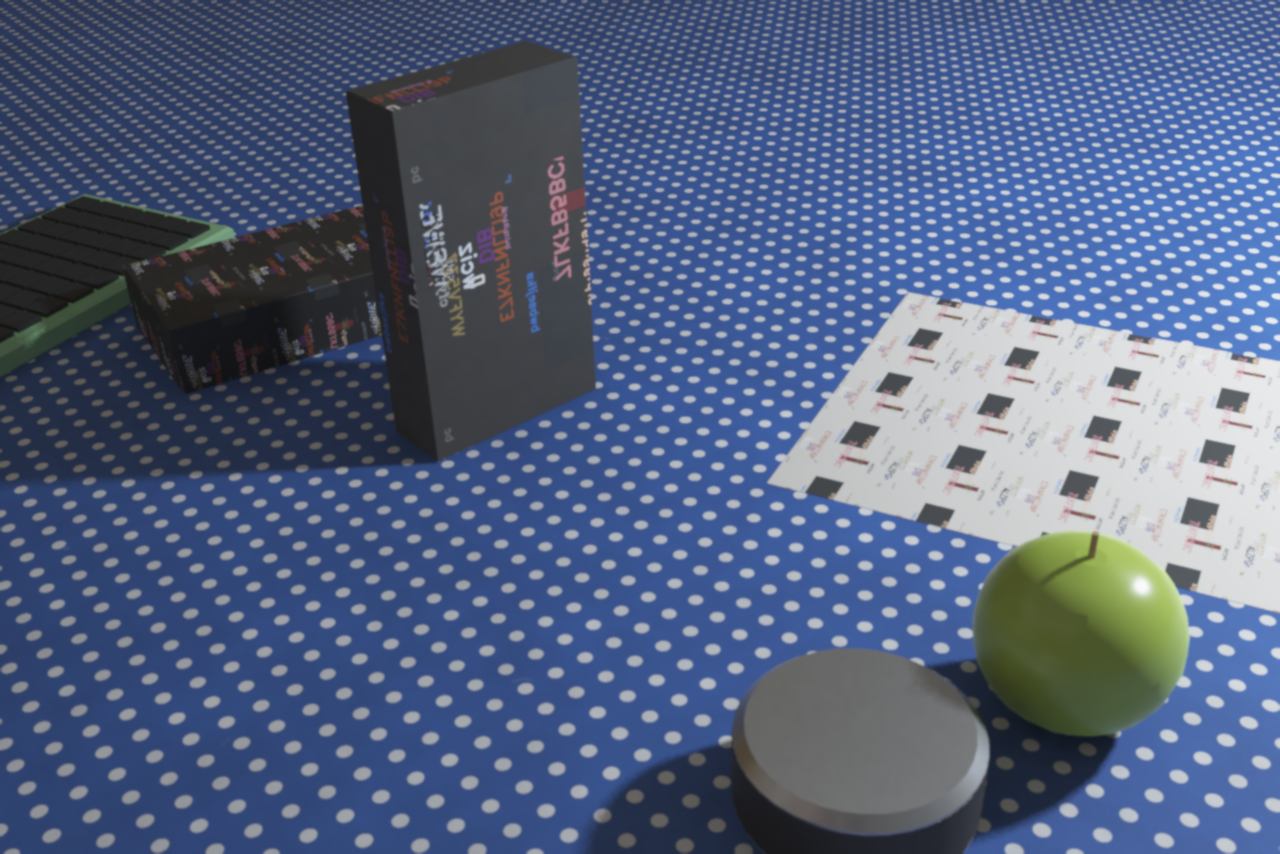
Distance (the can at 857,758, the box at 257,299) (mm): 429
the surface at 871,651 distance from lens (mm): 499
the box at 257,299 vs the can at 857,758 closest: can
